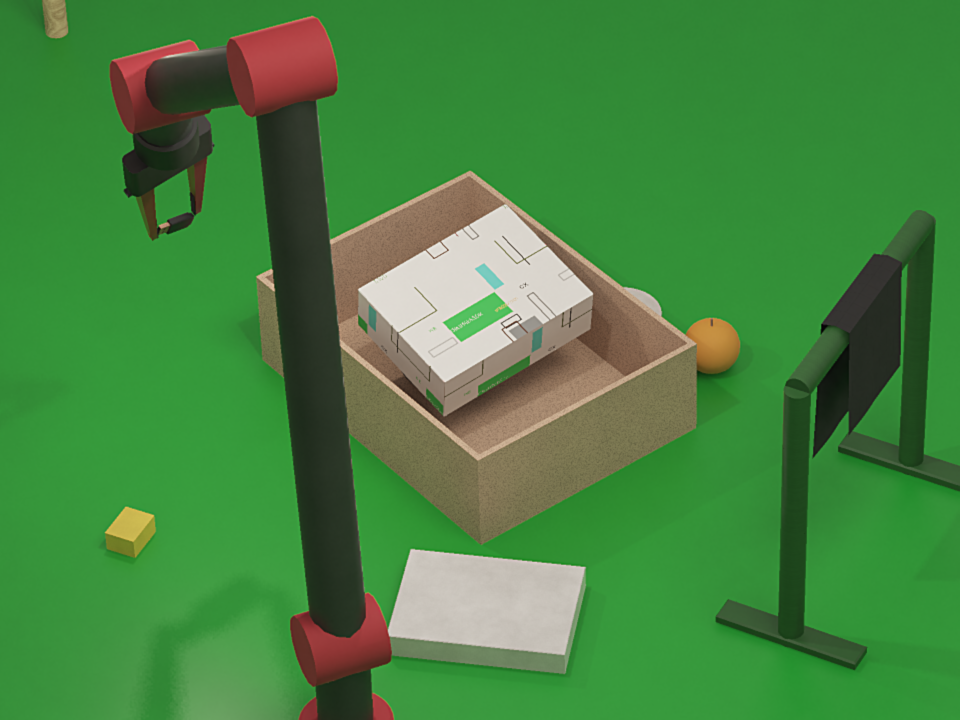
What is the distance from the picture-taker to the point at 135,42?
538.8 centimetres

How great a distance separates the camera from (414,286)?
187.84 inches

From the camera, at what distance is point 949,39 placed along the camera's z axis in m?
5.347

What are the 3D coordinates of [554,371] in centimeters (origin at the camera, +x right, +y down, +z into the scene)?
(8.3, 1.3, 488.0)

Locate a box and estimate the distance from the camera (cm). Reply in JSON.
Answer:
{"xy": [474, 309], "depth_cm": 475.4}

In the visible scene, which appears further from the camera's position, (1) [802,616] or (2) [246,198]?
(2) [246,198]

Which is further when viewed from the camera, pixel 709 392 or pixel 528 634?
pixel 709 392

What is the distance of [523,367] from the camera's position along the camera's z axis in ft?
15.694

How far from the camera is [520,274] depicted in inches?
188.40

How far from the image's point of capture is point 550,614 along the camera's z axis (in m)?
4.540

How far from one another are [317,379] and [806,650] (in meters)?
0.686

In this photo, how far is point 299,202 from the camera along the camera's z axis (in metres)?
4.018

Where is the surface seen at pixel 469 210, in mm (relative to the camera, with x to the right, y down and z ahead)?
(-12, -171, 4997)

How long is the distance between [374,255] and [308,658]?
736mm

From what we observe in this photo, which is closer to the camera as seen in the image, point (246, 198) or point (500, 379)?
point (500, 379)

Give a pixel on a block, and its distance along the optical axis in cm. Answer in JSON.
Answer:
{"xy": [130, 532], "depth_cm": 466.2}

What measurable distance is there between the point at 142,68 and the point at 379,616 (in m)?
0.591

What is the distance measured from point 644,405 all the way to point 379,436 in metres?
0.291

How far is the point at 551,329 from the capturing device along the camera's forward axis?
476.6 cm
